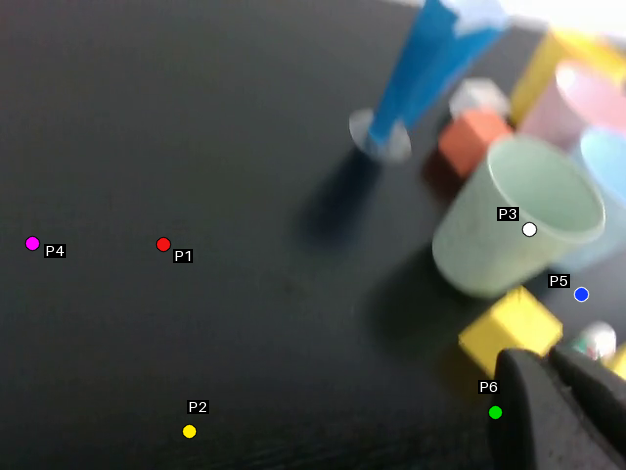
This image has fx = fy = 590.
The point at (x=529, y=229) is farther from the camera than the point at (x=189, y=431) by 5.1cm.
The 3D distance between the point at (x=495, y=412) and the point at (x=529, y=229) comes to 22.9cm.
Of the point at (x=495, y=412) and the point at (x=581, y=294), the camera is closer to the point at (x=495, y=412).
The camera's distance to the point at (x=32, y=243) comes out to 30.3cm.
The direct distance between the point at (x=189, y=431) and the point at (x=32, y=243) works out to 12.5cm.
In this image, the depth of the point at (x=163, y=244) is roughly 33.1cm.
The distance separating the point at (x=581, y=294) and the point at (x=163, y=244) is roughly 30.0cm.
